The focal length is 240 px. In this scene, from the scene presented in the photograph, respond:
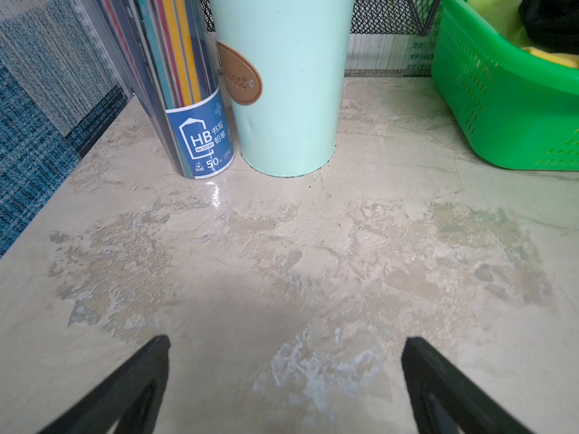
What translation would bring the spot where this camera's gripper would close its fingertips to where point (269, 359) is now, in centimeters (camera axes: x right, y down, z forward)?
(-1.4, 3.3, 5.6)

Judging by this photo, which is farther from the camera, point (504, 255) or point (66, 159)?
point (66, 159)

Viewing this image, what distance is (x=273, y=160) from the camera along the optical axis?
0.226m

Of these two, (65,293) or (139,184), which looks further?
(139,184)

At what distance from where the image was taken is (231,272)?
187 mm

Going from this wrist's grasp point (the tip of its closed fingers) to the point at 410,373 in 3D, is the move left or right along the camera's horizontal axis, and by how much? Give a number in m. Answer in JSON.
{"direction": "right", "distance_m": 0.043}

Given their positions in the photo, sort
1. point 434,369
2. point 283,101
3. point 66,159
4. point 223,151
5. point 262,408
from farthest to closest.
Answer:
point 66,159 > point 223,151 > point 283,101 > point 262,408 > point 434,369

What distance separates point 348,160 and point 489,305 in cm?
16.0

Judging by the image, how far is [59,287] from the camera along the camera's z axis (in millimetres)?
188

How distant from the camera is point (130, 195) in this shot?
9.40 inches

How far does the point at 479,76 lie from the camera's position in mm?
212

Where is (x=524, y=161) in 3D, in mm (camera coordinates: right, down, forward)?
(216, -48, 217)

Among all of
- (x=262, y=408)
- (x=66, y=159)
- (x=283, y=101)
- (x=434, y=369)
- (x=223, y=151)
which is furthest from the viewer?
(x=66, y=159)

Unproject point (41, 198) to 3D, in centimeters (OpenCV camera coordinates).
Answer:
(-29.6, -2.1, 29.5)

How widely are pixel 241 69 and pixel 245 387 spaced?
7.65 inches

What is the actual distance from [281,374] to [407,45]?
39.8 centimetres

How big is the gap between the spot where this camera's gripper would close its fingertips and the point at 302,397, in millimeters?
65

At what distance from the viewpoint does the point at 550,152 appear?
20.3 centimetres

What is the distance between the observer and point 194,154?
0.726 ft

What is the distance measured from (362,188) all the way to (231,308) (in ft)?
0.493

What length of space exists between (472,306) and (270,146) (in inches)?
7.48

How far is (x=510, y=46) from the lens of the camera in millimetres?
166

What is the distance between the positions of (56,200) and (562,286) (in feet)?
1.407

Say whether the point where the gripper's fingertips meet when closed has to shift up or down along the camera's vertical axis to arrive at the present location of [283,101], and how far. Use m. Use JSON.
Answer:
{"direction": "up", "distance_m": 0.130}

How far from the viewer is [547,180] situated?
0.222 metres

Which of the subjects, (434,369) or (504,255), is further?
(504,255)

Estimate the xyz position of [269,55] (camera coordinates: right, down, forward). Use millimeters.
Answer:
(-13, -99, 156)
